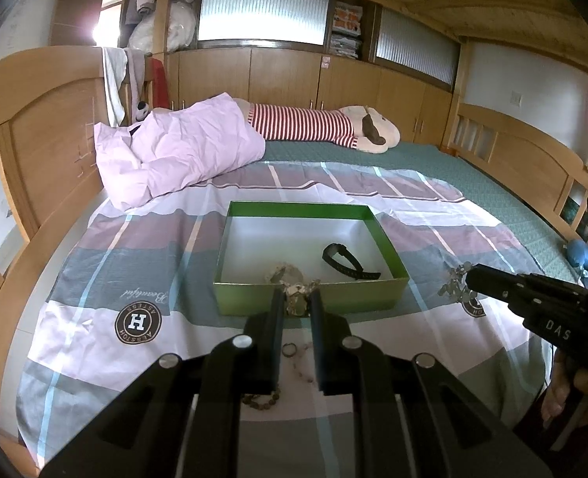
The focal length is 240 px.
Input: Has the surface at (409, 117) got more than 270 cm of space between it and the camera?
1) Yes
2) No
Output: 2
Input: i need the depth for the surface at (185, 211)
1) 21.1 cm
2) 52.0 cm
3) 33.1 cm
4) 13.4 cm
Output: 2
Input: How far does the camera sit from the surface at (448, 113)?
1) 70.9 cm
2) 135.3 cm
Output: 2
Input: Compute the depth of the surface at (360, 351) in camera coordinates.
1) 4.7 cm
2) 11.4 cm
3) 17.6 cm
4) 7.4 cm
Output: 4
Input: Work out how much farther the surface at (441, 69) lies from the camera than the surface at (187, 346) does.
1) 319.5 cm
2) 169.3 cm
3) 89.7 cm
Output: 3
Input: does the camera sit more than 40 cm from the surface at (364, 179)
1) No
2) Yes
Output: 2
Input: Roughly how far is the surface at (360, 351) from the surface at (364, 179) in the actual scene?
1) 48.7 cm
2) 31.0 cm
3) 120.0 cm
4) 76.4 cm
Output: 4
